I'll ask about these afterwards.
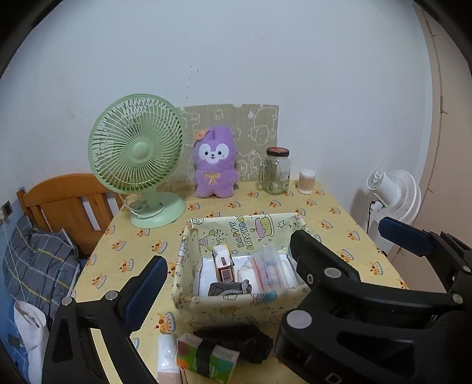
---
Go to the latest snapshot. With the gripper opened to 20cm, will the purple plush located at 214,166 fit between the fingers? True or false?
true
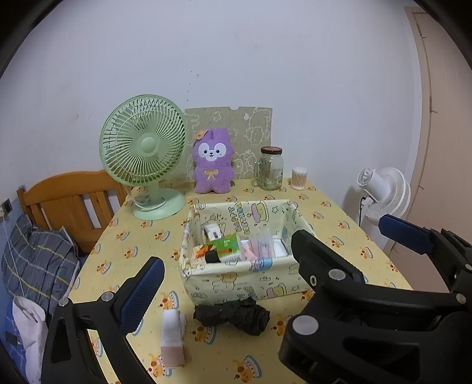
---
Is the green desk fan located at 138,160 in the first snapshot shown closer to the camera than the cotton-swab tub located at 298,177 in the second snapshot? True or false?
true
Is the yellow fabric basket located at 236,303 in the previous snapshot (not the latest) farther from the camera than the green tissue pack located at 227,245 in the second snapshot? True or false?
false
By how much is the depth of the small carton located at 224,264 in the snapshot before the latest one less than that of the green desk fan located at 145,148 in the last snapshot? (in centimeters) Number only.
9.8
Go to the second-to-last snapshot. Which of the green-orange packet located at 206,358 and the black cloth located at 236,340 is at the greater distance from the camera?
black cloth
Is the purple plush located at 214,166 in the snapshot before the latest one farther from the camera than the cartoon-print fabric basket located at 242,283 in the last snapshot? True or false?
true
